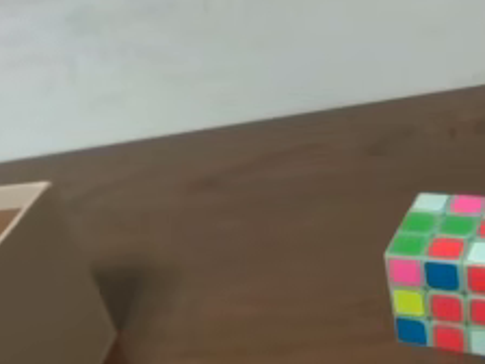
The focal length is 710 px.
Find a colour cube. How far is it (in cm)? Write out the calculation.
Location: (460, 252)
Opposite edges: (452, 349), (461, 196)
Size in pixels = √((461 − 452)² + (349 − 196)²) = 153 px
Physical size ≈ 7.4 cm
Distance = focal length × physical size / size in pixels = 710 × 7.4 / 153 = 34.3 cm
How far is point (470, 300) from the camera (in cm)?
31.7
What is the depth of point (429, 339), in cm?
34.1
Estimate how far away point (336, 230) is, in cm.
45.0
